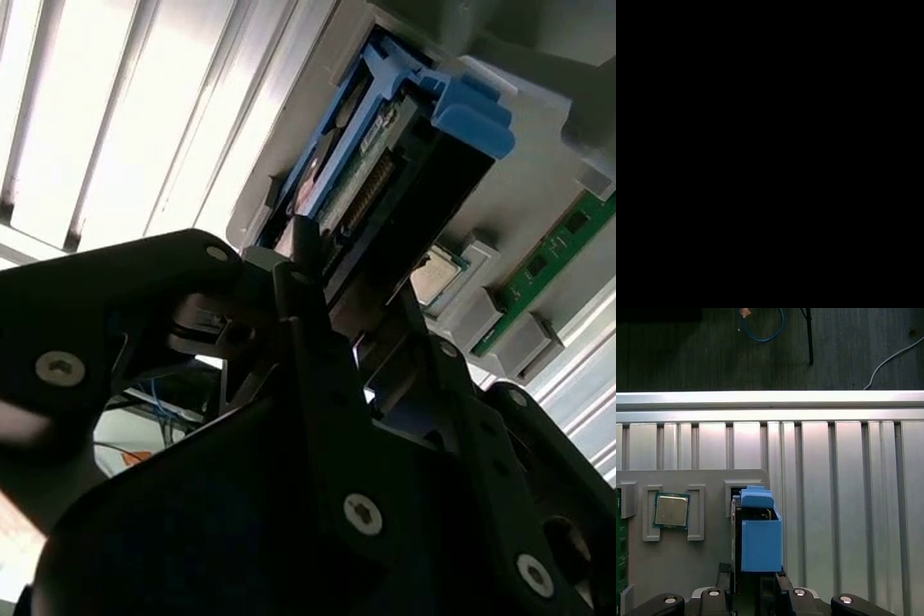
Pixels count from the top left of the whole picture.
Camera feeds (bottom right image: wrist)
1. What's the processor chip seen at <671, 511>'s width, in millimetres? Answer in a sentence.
The true width of the processor chip seen at <671, 511> is 34 millimetres.
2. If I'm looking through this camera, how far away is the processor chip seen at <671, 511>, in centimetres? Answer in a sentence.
The range from the camera to the processor chip seen at <671, 511> is 26.5 centimetres.
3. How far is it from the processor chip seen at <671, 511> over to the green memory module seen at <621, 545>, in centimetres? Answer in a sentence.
In the real scene, the processor chip seen at <671, 511> and the green memory module seen at <621, 545> are separated by 6.1 centimetres, point to point.
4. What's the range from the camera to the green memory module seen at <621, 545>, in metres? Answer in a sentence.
The green memory module seen at <621, 545> has a depth from the camera of 0.260 metres.
